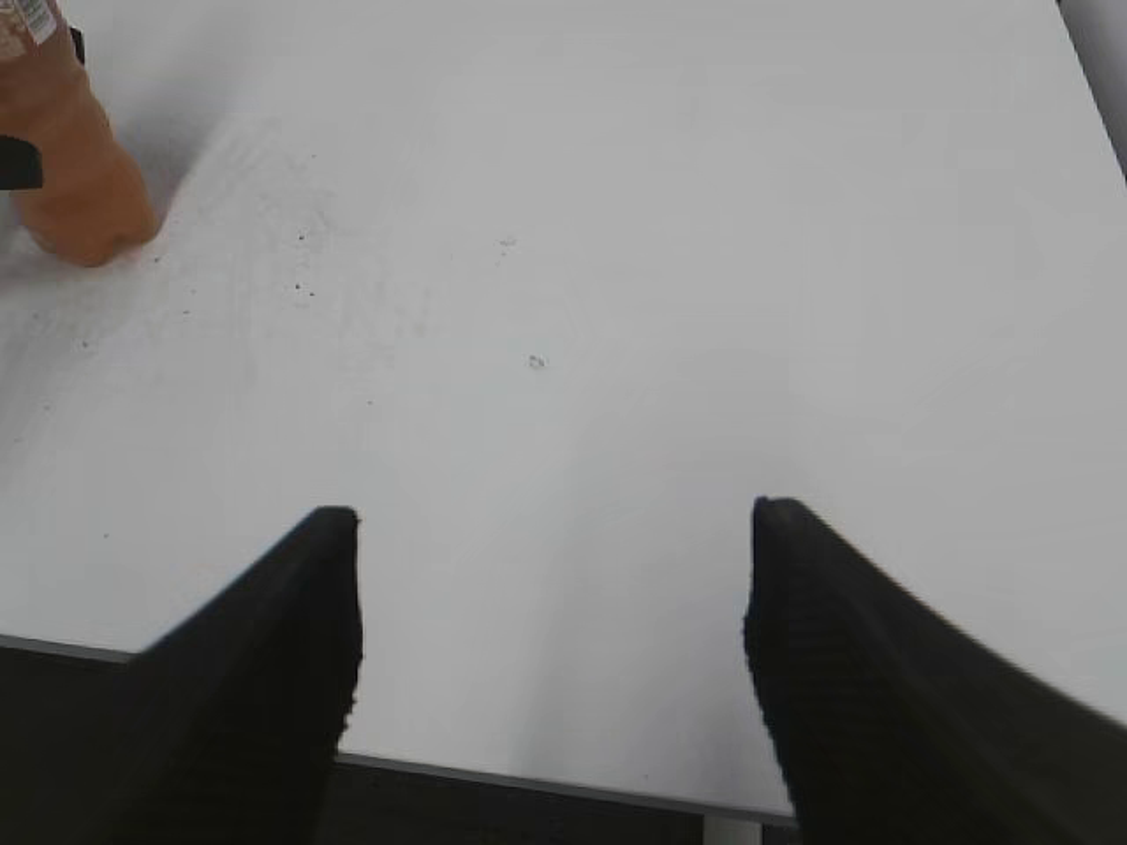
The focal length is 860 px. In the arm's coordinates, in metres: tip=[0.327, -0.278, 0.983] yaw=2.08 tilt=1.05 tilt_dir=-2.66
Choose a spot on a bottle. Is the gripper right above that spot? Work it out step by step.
Bottle: at (92, 210)
Going straight down, the gripper lands at: (524, 836)
Gap right in the picture: about -0.217 m
Gap up in the picture: about 0.280 m
Picture right, in the arm's axes = (cos(yaw), sin(yaw)) = (cos(2.08), sin(2.08)) = (-0.487, 0.873)
Picture up, in the arm's axes = (-sin(yaw), cos(yaw)) = (-0.873, -0.487)
Move = gap right * picture right + gap up * picture up = -0.217 * (-0.487, 0.873) + 0.280 * (-0.873, -0.487) = (-0.139, -0.326) m
Target = tip + move = (0.327, -0.278) + (-0.139, -0.326) = (0.188, -0.604) m
Distance to move = sqrt((-0.139)^2 + (-0.326)^2) = 0.354 m
Lined up (within 0.02 m)? 0.354 >= 0.02, so no
